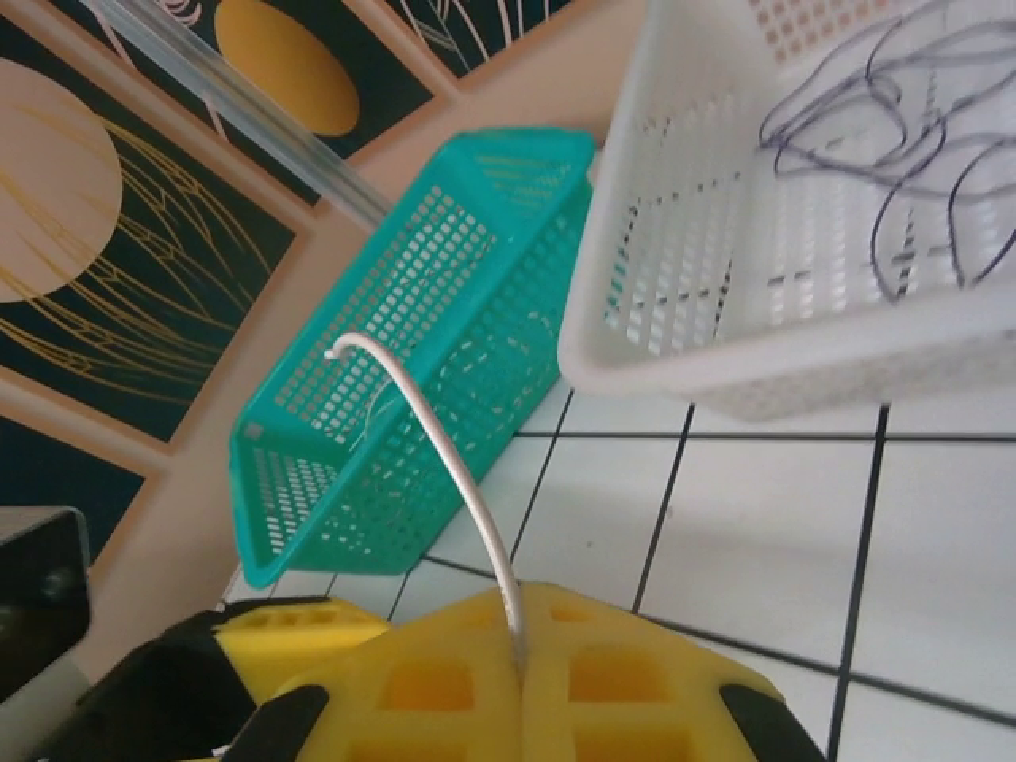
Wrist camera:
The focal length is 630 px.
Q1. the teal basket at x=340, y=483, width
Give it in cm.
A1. ~33.5 cm

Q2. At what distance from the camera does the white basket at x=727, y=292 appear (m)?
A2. ~0.357 m

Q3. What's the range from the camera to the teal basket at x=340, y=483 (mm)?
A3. ~368 mm

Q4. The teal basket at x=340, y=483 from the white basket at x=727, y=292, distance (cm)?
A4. ~25.0 cm

